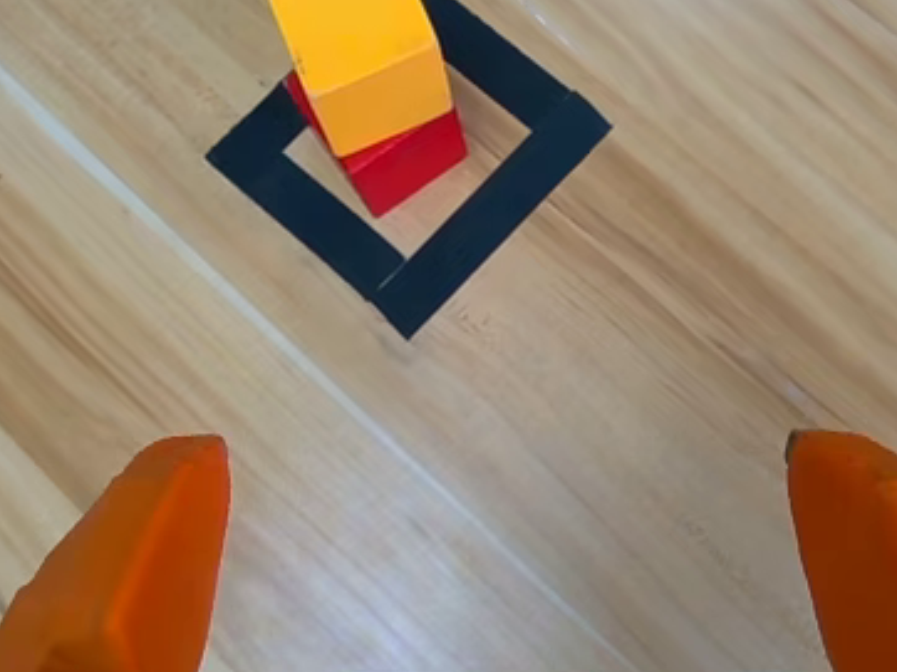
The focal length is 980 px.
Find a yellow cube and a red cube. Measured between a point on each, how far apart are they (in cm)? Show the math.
Yellow cube: at (348, 6), depth ≈ 26.5 cm
Red cube: at (390, 169), depth ≈ 31.4 cm
Gap across the image ≈ 3.4 cm
Depth gap = 31.4 - 26.5 = 4.9 cm
Distance = sqrt(gap across the image^2 + depth gap^2) = sqrt(3.4^2 + 4.9^2) = 6.0 cm
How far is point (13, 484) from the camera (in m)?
0.336
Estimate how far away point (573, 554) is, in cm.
31.5
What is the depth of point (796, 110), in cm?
33.0
